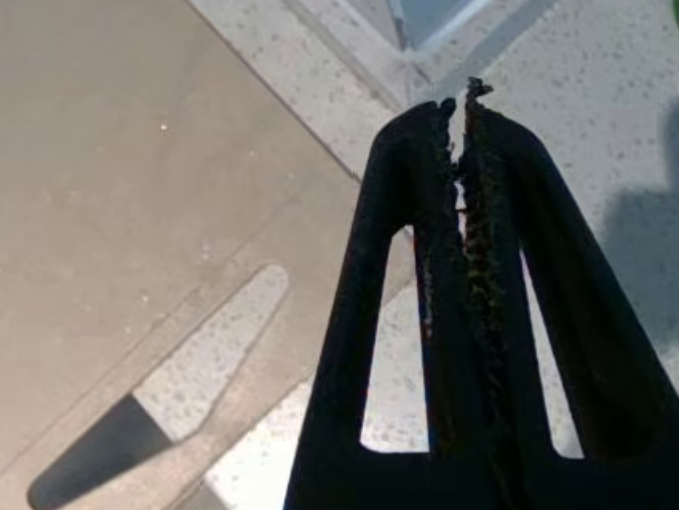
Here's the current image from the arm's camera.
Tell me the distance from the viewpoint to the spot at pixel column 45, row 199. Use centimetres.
I'd estimate 47.7cm.
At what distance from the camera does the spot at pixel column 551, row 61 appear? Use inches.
I'd say 17.8in.
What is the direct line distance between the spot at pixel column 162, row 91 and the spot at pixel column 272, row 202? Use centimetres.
Somewhere around 7.4cm.
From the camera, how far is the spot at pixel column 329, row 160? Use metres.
It's about 0.459m away.
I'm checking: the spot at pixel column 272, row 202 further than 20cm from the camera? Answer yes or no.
yes
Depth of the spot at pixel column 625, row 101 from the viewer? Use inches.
Roughly 17.6in from the viewpoint.
